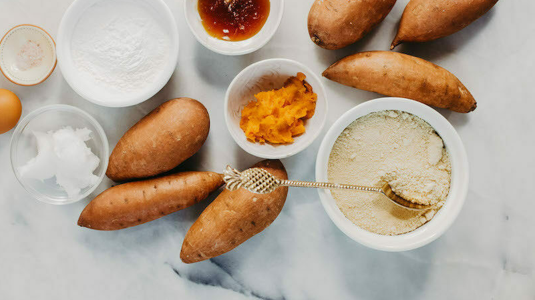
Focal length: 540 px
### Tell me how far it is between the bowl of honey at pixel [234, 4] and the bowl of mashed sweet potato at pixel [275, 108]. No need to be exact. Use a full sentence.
From the bowl of honey at pixel [234, 4] to the bowl of mashed sweet potato at pixel [275, 108] it is 12 centimetres.

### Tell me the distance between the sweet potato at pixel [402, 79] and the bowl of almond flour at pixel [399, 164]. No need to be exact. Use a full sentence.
The segment joining the sweet potato at pixel [402, 79] and the bowl of almond flour at pixel [399, 164] has a length of 8 centimetres.

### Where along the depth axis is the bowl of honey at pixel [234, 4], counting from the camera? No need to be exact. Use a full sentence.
From the lens, the bowl of honey at pixel [234, 4] is about 54 centimetres away.

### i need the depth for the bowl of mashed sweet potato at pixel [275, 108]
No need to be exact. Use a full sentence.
The z-distance from the camera to the bowl of mashed sweet potato at pixel [275, 108] is 52 centimetres.

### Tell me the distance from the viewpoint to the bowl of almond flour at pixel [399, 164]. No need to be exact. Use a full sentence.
The distance between the lens and the bowl of almond flour at pixel [399, 164] is 52 centimetres.

